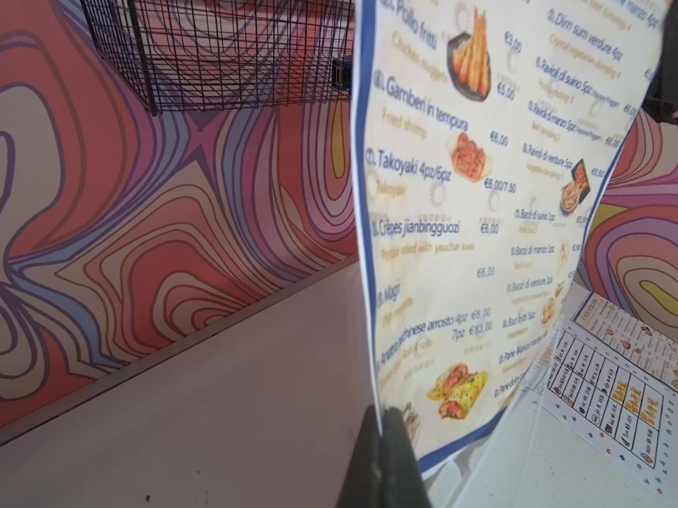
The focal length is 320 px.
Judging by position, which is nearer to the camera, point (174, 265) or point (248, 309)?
point (174, 265)

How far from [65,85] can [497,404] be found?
44.5cm

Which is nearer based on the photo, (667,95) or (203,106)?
(667,95)

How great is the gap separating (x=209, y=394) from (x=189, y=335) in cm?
12.3

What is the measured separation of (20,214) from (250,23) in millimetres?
307

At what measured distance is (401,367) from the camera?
0.120m

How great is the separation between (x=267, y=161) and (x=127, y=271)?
0.231m

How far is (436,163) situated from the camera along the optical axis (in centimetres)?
10.9

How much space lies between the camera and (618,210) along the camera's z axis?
0.624 metres

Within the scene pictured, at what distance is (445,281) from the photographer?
13.1 centimetres

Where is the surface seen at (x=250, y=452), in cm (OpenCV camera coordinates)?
(-10.4, 22.9, 41.9)

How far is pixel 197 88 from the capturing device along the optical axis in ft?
1.304

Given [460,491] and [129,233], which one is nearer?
[460,491]

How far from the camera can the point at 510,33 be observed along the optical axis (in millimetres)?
111

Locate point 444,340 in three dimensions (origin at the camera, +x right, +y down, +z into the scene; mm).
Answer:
(48, 36, 140)

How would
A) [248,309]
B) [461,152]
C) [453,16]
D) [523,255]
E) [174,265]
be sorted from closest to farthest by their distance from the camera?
[453,16] → [461,152] → [523,255] → [174,265] → [248,309]

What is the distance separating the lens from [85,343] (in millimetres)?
470

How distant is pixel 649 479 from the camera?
39.9cm

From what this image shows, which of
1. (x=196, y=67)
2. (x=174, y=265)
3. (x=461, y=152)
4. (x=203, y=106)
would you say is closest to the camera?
(x=461, y=152)

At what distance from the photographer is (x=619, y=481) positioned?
397 millimetres

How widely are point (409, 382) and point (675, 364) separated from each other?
0.752 m

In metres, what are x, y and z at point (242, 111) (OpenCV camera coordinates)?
(-0.125, -0.179, 0.444)

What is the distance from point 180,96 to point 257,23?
0.406 feet
